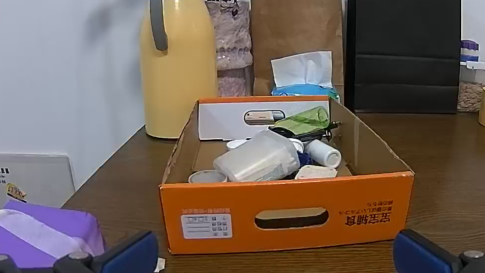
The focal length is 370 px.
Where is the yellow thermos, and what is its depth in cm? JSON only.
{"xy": [178, 59], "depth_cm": 58.3}
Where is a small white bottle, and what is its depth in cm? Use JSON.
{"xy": [323, 153], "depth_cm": 49.5}
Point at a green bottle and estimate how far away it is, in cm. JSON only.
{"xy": [304, 118], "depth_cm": 53.0}
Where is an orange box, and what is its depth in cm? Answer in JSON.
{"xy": [286, 215], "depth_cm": 32.3}
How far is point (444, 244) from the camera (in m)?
0.328
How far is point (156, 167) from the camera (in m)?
0.519
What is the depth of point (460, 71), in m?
0.776
